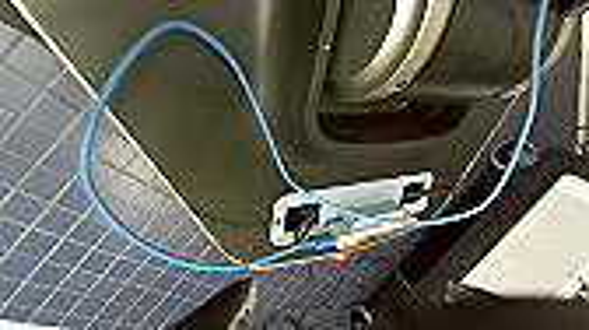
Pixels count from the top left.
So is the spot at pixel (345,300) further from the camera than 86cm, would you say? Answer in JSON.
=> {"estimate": true}
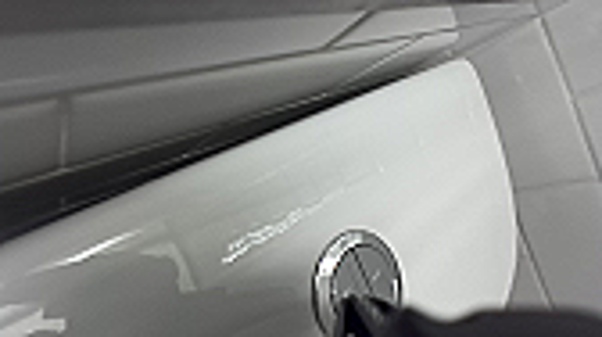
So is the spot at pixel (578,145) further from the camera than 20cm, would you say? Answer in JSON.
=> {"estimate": true}
